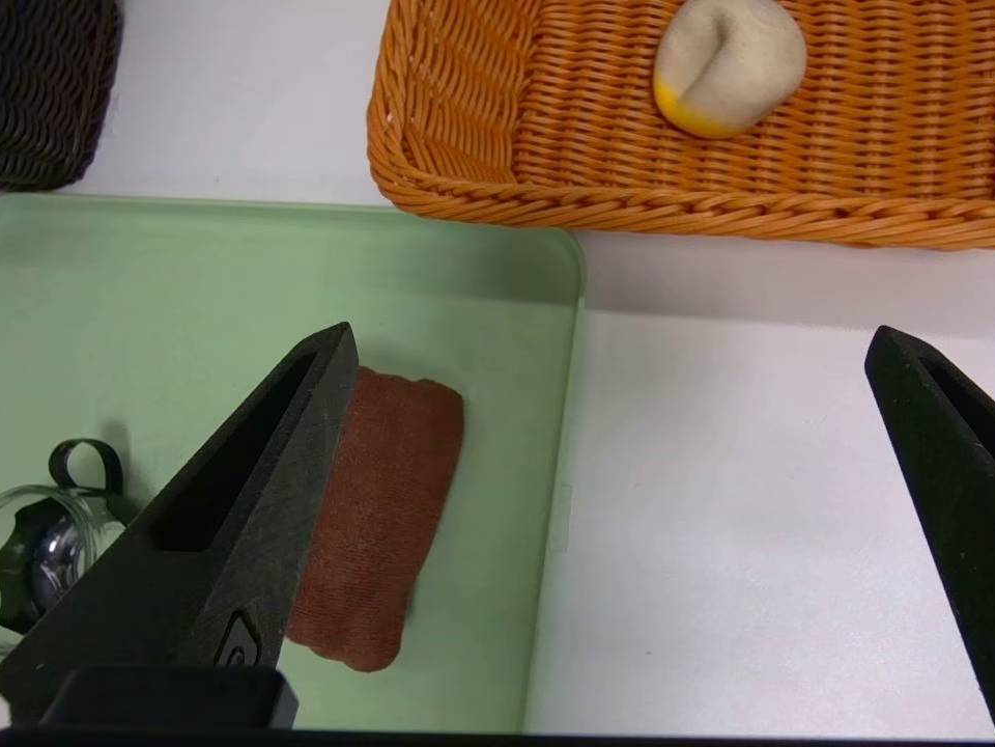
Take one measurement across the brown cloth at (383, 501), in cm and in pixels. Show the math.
Real span ≈ 11.5 cm
Edges: (340, 660), (416, 382)
Span in the image = sqrt((416 - 340)^2 + (660 - 382)^2) = 288 px
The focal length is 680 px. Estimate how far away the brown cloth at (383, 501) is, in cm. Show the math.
Distance from the camera = focal length * real span / span in the image = 680 * 11.5 / 288 = 27.2 cm
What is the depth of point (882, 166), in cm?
30.2
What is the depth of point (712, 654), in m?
0.288
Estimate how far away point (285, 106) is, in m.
0.389
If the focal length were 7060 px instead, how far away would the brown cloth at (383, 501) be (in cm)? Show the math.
Distance from the camera = focal length * real span / span in the image = 7060 * 11.5 / 288 = 281.9 cm
